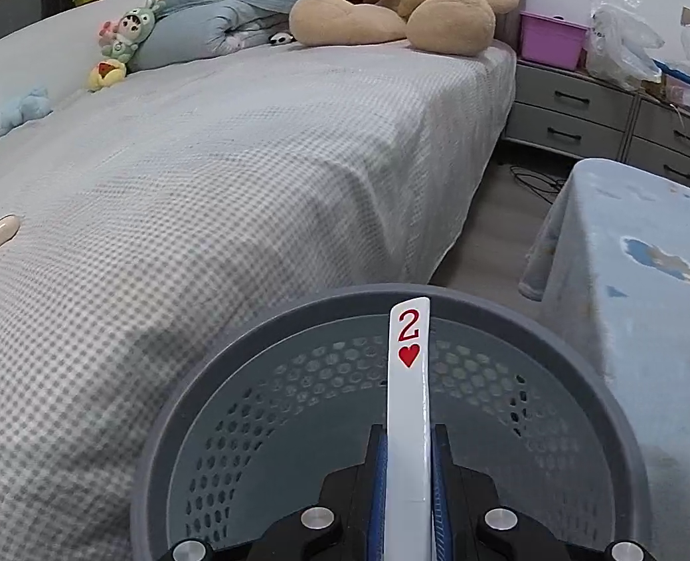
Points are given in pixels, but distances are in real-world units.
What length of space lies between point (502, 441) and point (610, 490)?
114 millimetres

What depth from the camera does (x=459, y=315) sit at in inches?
9.85

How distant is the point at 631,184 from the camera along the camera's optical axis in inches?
17.56

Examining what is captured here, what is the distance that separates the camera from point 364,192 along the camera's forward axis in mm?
395

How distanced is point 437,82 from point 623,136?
1.039 m

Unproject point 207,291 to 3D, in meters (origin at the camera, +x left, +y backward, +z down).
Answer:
(0.086, -0.244, 0.005)

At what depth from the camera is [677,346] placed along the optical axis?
0.229 m

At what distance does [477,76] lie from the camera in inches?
31.15

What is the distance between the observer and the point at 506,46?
1235mm

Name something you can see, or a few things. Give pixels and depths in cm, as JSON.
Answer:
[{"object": "bent playing card", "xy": [407, 397], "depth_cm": 12.1}, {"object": "grey perforated basket", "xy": [218, 369], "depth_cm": 23.5}, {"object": "bed", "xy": [204, 158], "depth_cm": 34.0}]

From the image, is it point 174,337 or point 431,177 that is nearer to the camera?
point 174,337

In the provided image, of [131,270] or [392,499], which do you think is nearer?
[392,499]

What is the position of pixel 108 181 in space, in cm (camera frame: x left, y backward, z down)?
(22.6, -33.6, -10.1)

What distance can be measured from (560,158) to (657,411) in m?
1.542

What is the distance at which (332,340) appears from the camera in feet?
0.911

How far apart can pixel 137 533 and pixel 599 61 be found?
5.210 feet

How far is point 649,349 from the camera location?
0.230m

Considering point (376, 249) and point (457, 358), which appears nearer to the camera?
point (457, 358)
